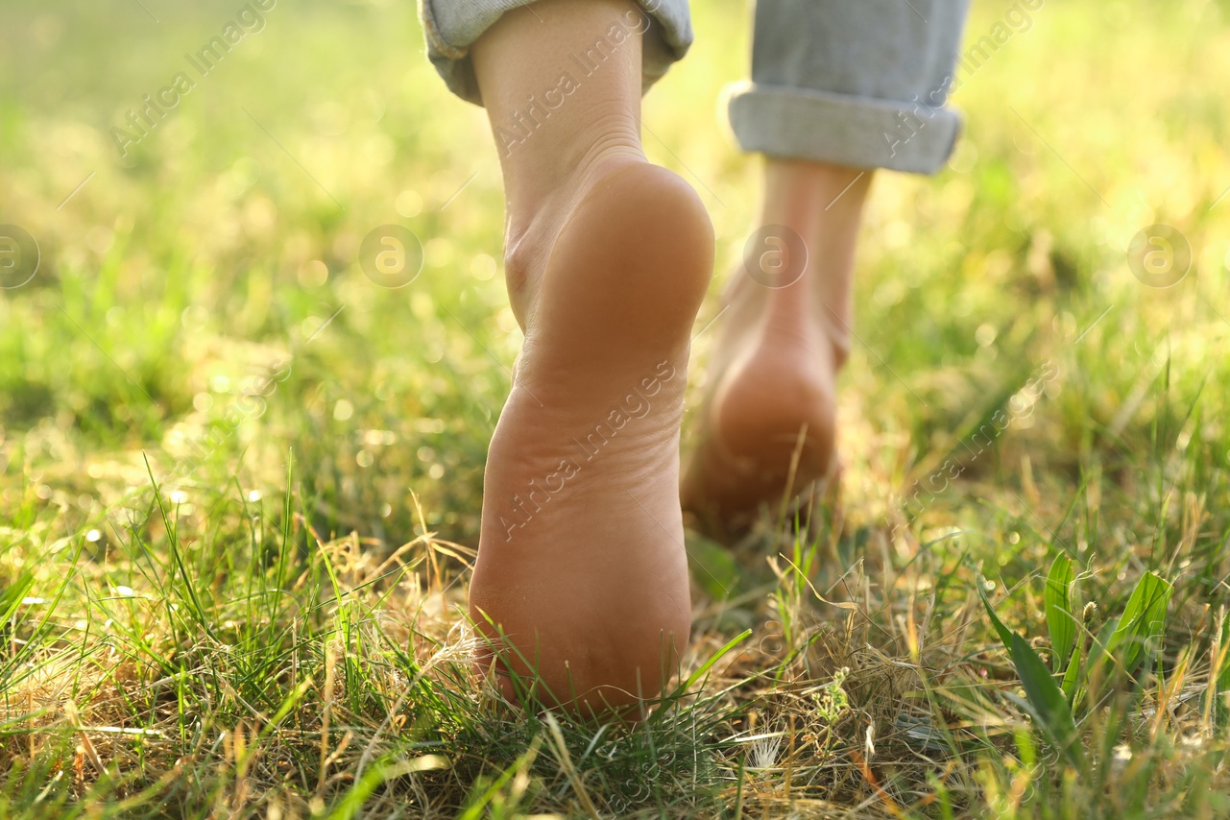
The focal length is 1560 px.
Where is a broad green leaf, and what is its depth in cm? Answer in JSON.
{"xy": [1037, 685], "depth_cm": 55.7}
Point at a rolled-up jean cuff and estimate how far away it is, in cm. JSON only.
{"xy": [841, 129], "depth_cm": 75.3}
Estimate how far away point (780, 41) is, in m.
0.769
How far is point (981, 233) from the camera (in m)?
1.086
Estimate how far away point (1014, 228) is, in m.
1.073
